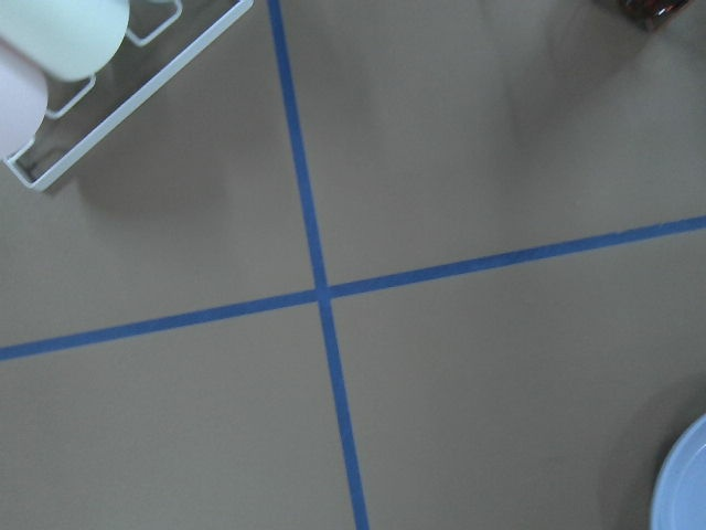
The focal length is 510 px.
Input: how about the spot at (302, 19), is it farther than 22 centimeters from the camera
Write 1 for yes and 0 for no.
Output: 1
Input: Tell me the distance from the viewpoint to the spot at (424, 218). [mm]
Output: Approximately 399 millimeters
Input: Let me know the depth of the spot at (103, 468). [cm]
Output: Approximately 38.6 centimeters
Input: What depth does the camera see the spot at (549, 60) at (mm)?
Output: Approximately 408 millimeters
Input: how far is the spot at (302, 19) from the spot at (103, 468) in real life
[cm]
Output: Approximately 38.1 centimeters
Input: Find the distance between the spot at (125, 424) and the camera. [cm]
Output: Approximately 38.8 centimeters
